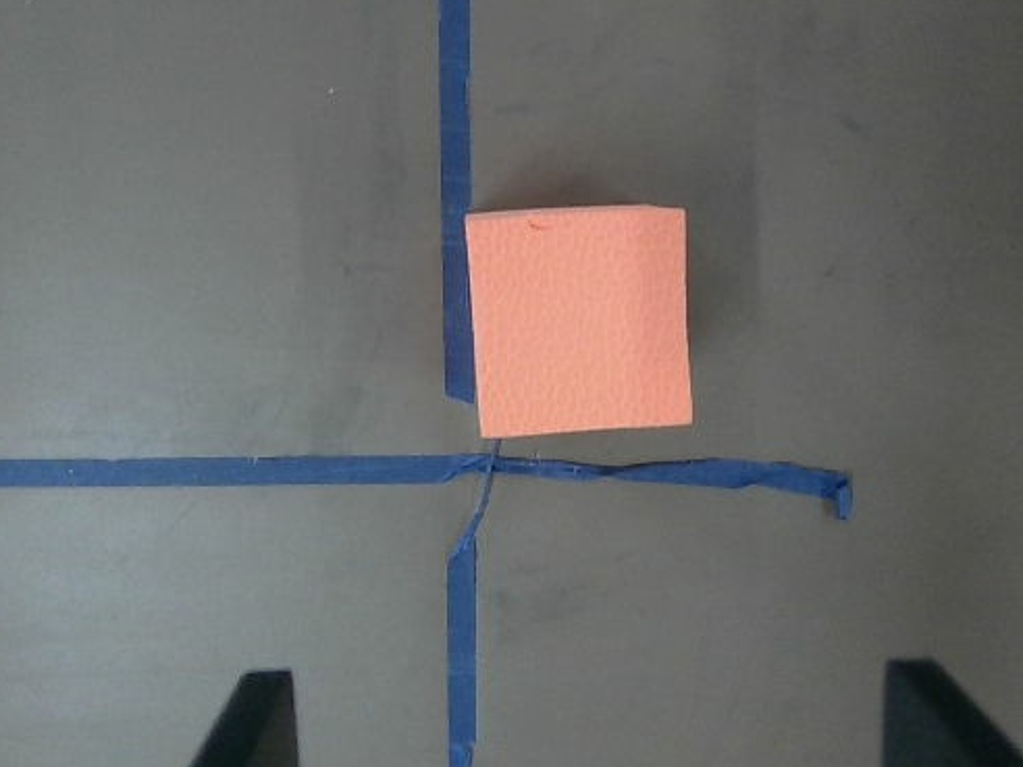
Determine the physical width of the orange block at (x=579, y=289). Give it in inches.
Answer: 2.2
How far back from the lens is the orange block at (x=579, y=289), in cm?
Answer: 26.0
